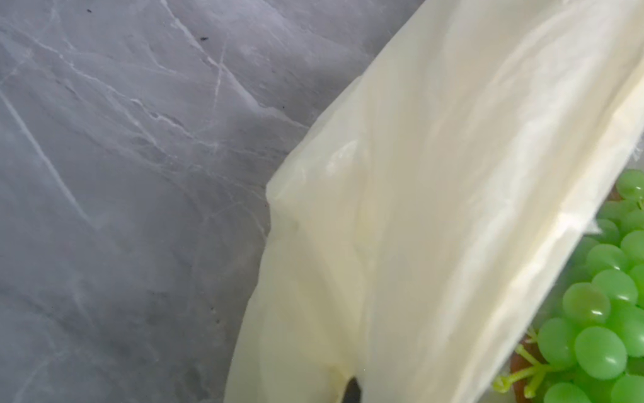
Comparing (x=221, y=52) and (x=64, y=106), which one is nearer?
(x=64, y=106)

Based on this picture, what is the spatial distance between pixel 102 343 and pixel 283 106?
0.109 m

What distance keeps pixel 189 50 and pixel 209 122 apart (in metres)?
0.034

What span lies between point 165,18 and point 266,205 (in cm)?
9.2

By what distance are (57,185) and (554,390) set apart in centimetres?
19.4

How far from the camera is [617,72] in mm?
69

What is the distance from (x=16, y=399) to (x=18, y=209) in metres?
0.053

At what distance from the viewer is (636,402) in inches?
5.85

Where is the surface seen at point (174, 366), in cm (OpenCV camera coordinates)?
(-4.7, 4.9, 15.1)

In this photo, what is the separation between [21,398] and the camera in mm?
137

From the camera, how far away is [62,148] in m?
0.161

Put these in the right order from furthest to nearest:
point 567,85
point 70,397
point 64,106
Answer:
1. point 64,106
2. point 70,397
3. point 567,85

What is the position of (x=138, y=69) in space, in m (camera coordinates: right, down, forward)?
(-0.074, -0.051, 0.180)

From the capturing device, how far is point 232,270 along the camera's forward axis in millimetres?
167

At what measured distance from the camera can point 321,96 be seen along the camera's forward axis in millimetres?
207

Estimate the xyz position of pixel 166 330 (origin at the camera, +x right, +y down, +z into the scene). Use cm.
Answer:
(-5.1, 3.9, 15.4)

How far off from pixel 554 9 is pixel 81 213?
155 mm

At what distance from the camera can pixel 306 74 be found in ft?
0.686

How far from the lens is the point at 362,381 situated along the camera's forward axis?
0.266 feet

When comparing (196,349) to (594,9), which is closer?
(594,9)

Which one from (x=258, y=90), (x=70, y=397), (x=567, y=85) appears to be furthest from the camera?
(x=258, y=90)

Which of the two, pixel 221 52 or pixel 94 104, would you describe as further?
pixel 221 52

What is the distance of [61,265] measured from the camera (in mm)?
150
